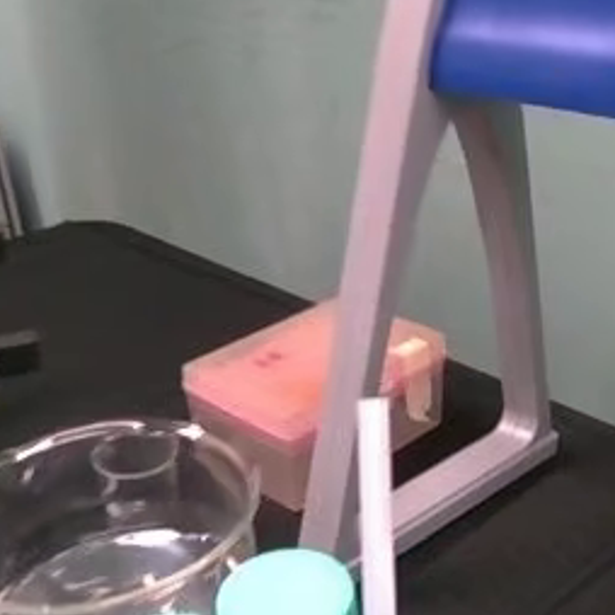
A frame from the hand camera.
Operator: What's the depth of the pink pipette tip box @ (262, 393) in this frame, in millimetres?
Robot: 463mm
